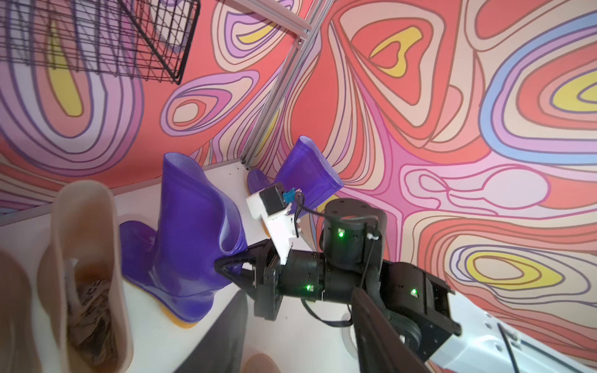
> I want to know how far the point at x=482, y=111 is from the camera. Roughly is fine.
42 centimeters.
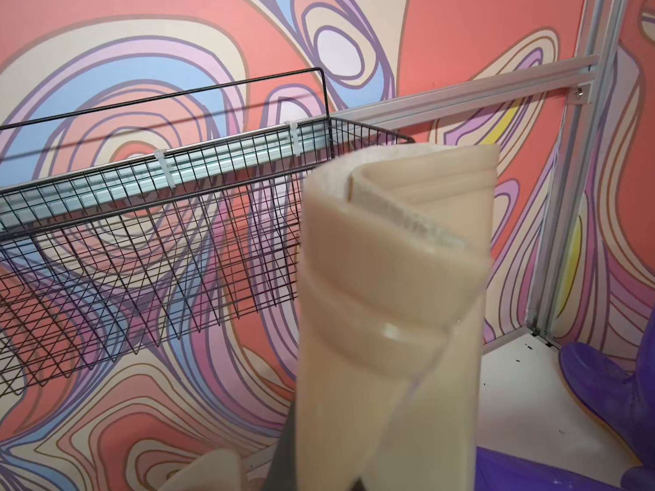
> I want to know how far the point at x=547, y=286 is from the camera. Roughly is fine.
61 centimeters.
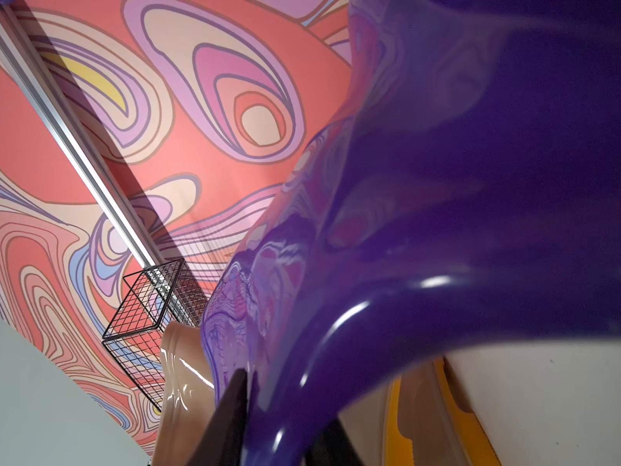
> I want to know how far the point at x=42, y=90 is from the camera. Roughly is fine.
30 centimeters.
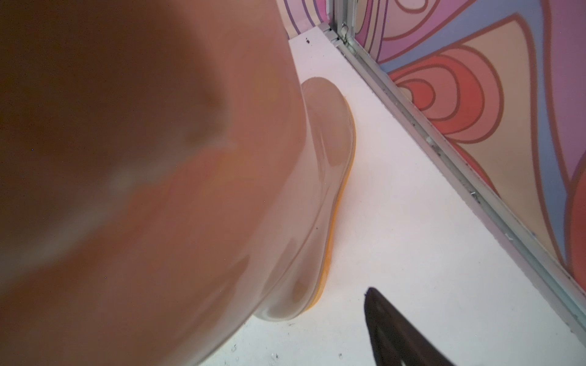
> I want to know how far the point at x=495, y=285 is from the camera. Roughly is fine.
17 centimeters.
